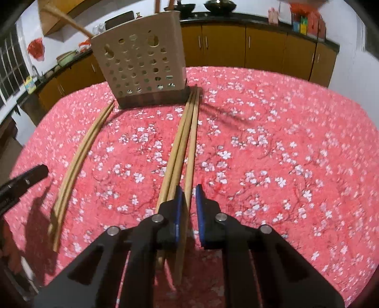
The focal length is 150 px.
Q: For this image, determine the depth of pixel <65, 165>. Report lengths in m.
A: Roughly 0.171 m.
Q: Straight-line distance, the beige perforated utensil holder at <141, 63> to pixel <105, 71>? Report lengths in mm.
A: Best guess: 67 mm.
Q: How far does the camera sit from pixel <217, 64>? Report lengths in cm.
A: Close to 114.3 cm.
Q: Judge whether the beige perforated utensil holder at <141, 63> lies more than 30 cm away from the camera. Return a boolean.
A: false
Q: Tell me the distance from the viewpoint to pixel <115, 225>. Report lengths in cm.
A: 11.7 cm from the camera.
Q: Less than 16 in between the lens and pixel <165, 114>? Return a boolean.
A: true
